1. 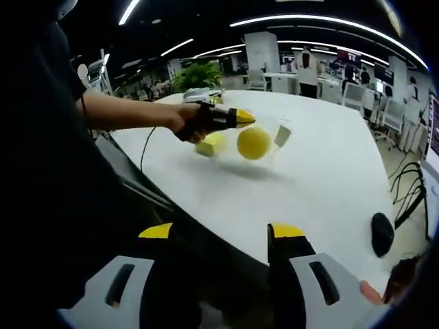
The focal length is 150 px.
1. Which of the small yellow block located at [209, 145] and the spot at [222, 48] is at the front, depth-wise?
small yellow block located at [209, 145]
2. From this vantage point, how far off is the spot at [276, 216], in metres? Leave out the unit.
0.25
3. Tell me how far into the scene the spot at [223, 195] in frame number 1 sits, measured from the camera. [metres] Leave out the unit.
0.32
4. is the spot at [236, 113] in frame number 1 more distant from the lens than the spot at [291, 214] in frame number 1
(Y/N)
Y
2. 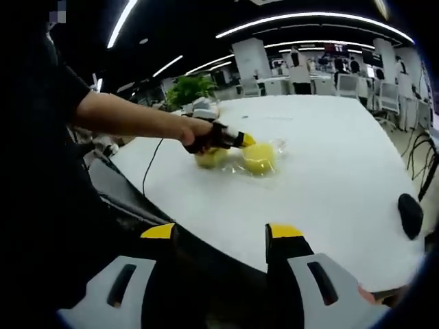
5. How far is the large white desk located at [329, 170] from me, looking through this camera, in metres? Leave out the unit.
0.26
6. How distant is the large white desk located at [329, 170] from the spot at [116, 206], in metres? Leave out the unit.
0.42
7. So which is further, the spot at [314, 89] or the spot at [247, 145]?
spot at [314, 89]
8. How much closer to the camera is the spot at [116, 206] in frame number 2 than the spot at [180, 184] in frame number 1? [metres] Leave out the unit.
0.19
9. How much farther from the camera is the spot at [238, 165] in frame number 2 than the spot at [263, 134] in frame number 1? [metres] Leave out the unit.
0.08
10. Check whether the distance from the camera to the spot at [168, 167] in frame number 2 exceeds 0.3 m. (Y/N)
Y
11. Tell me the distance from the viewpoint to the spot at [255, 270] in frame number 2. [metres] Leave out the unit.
0.16
